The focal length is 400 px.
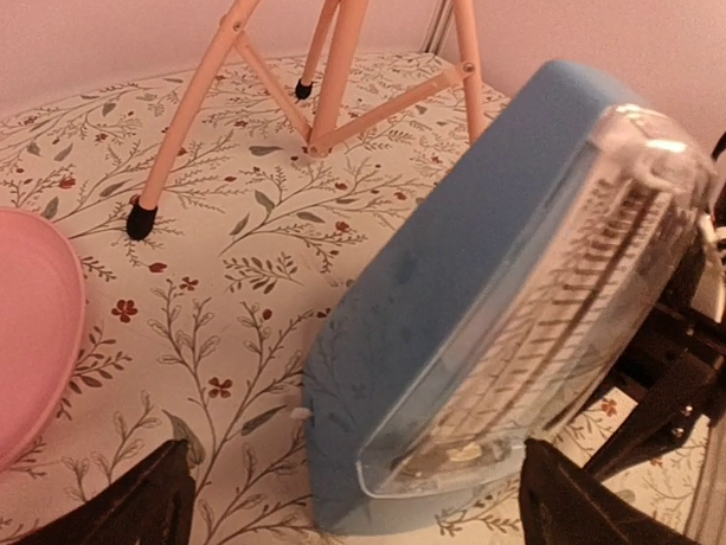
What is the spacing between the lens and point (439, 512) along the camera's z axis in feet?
0.592

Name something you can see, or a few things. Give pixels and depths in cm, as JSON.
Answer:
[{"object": "metronome", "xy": [453, 280], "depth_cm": 10.2}]

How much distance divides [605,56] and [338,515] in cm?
76.6

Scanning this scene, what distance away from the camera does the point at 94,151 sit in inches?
11.98

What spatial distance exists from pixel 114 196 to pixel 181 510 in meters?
0.272

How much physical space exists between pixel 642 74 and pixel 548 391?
68.6 centimetres

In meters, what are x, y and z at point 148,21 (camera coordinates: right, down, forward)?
(-0.264, -0.308, 0.383)

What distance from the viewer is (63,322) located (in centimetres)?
19.0

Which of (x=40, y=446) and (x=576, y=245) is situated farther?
(x=40, y=446)

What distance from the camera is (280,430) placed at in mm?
200

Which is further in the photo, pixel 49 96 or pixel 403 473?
pixel 49 96

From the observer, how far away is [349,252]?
0.985 feet

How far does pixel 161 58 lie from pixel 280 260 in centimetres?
37.0

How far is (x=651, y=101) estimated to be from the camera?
52.8cm

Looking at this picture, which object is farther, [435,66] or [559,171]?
[435,66]

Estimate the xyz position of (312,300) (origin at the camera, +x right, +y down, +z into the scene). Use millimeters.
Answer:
(-33, 18, 263)

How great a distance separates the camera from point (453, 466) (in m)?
0.136

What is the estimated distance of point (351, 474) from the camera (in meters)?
0.138
